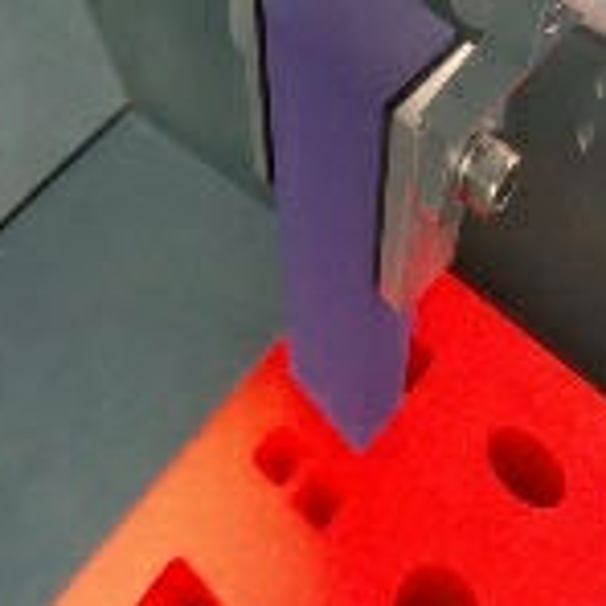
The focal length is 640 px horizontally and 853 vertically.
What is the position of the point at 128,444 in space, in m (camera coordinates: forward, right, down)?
(0.360, -0.098, 0.060)

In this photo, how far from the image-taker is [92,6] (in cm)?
48.0

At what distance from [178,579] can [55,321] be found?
179mm

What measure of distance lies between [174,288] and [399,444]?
0.599 ft

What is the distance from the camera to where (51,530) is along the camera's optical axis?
0.34 meters

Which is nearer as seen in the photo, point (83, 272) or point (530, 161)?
point (530, 161)

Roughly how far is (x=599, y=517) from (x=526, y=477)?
0.139ft

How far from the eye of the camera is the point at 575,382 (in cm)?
30.4

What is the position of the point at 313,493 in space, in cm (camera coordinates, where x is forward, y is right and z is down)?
(29.7, 0.5, 6.7)

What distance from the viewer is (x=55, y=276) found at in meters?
0.42

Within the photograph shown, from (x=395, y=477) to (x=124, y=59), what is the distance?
0.33 metres

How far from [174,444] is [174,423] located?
10mm

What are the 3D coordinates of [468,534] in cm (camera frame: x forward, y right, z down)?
(27.1, 7.2, 7.5)

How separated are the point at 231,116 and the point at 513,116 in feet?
0.63

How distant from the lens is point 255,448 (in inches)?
11.70

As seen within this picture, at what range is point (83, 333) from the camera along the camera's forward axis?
15.71 inches

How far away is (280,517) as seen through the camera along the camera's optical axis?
0.919 ft

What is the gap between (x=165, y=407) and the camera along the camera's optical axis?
0.37 m

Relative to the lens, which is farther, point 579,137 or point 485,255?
point 485,255

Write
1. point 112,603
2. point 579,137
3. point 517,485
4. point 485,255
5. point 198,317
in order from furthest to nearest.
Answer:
point 198,317
point 485,255
point 517,485
point 579,137
point 112,603

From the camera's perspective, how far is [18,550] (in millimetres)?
334

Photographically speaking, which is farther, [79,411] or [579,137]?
[79,411]

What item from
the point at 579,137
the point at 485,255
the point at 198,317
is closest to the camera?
the point at 579,137
